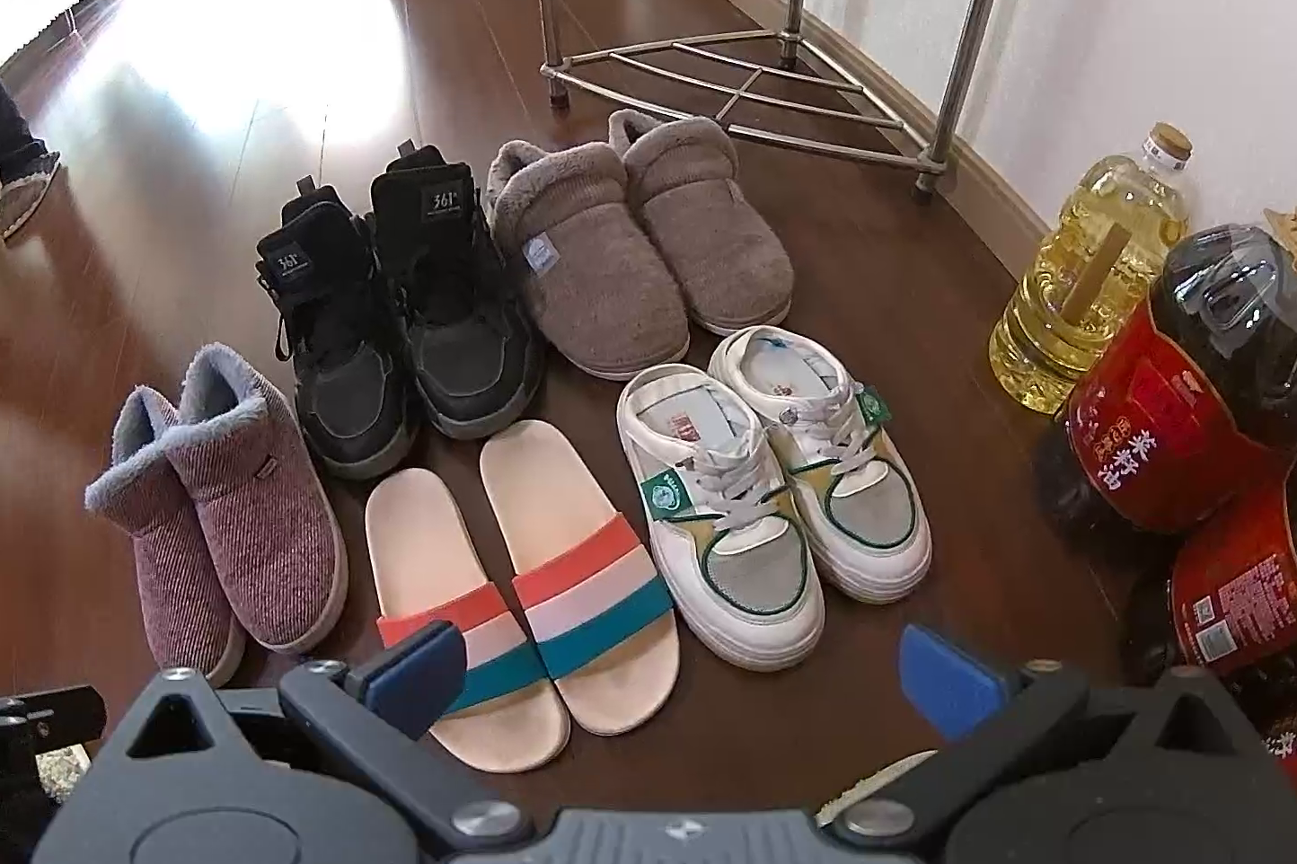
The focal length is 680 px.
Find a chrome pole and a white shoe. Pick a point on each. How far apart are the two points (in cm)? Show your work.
Chrome pole: at (967, 52), depth ≈ 53.2 cm
White shoe: at (727, 538), depth ≈ 43.0 cm
Difference across the image ≈ 51.8 cm
Depth difference = 53.2 − 43.0 = 10.2 cm
Distance = √(difference across the image² + depth difference²) = √(51.8² + 10.2²) = 52.8 cm
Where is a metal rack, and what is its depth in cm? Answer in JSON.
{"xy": [833, 76], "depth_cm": 79.9}
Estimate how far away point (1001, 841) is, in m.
0.05
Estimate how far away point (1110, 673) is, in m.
0.44
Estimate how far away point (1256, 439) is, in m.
0.30
